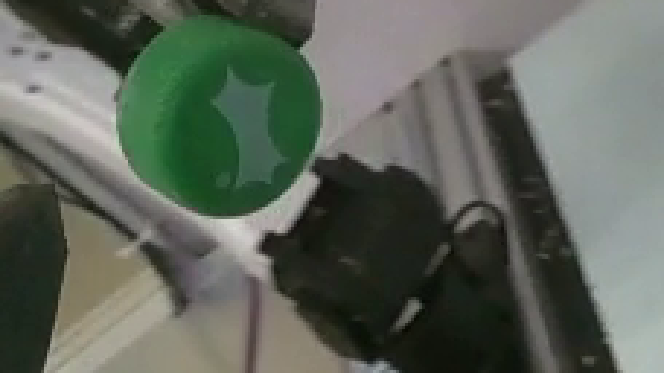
Q1. open gripper how much for the green cap? In mm, please. No need to be exact.
A1. 30 mm

Q2. Tell me the distance from the viewpoint to the green cap. In mm, please. No need to be exact.
A2. 169 mm

